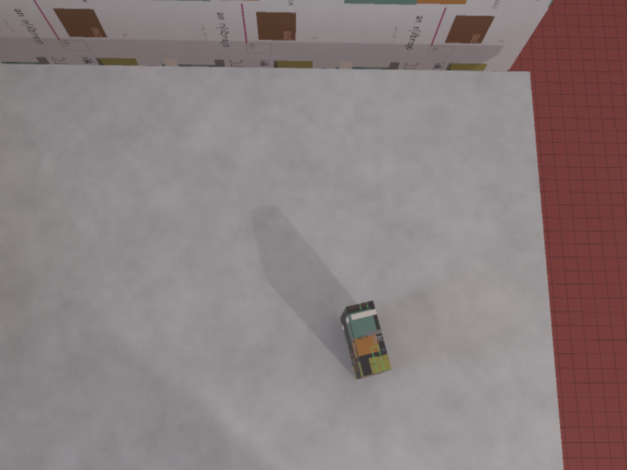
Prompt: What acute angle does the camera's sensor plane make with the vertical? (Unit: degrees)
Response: approximately 76 deg

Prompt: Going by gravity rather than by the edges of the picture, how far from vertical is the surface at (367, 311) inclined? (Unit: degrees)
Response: approximately 90 deg

